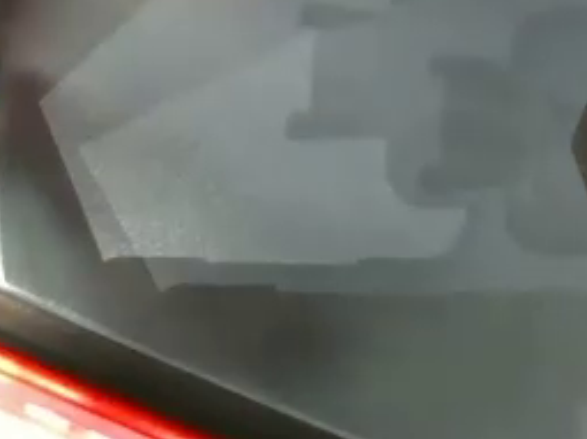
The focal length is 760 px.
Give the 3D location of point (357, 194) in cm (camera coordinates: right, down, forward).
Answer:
(1.2, -0.5, 14.2)

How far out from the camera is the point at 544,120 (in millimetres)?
147

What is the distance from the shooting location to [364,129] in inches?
5.67

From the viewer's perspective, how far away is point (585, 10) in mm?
151

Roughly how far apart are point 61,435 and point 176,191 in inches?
1.87

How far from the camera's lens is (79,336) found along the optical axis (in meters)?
0.134

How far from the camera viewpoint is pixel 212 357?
0.446ft

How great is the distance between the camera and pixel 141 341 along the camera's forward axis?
0.445 ft

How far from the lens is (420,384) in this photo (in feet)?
0.454

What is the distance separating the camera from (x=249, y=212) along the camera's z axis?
0.140 meters

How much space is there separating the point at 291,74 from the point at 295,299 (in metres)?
0.042

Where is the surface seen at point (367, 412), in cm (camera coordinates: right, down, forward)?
(1.3, 3.3, 13.7)

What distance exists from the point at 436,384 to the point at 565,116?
56 millimetres

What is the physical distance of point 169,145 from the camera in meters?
0.140

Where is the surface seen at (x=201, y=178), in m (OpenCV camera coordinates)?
(-0.017, -0.008, 0.140)

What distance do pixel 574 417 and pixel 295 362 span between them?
0.049 meters

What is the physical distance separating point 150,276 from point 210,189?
0.019 meters
